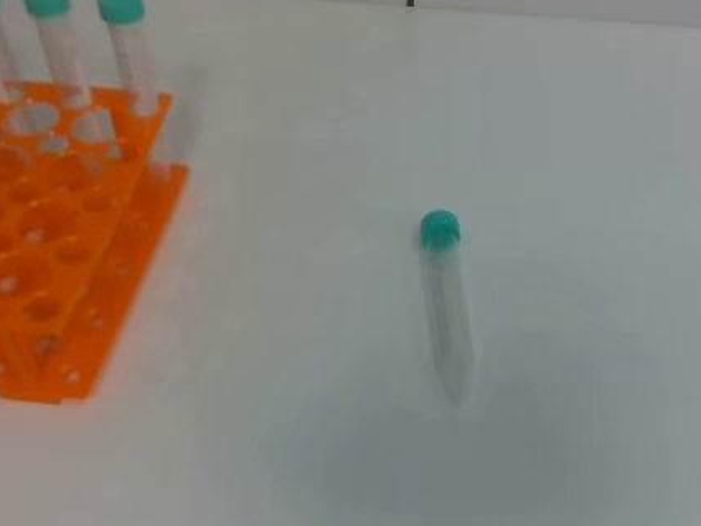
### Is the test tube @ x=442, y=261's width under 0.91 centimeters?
no

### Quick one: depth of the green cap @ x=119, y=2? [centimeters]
46.6 centimeters

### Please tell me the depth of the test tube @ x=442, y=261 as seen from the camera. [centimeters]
48.9 centimeters

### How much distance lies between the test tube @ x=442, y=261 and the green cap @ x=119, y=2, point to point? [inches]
7.5 inches

